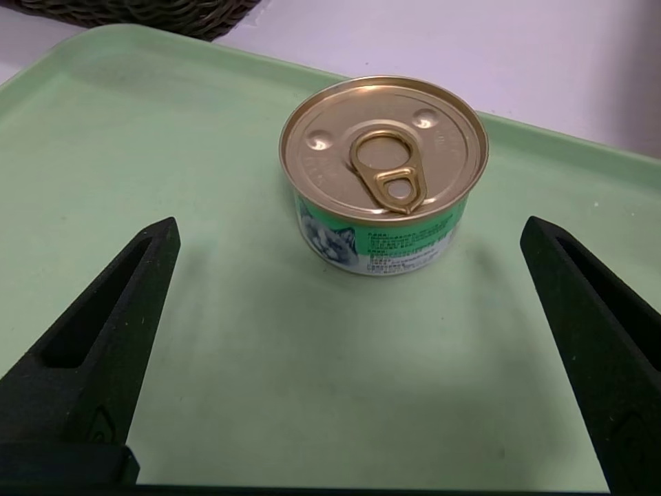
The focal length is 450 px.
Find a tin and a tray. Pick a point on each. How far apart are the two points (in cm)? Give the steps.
Tin: pixel (384, 149), depth ≈ 14.3 cm
Tray: pixel (335, 377), depth ≈ 14.6 cm
Offset across the image ≈ 7.5 cm
Depth offset = 14.6 - 14.3 = 0.3 cm
Total distance = √(offset across the image² + depth offset²) = √(7.5² + 0.3²) = 7.5 cm
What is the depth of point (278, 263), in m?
0.172
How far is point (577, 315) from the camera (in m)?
0.100
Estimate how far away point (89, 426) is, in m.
0.075
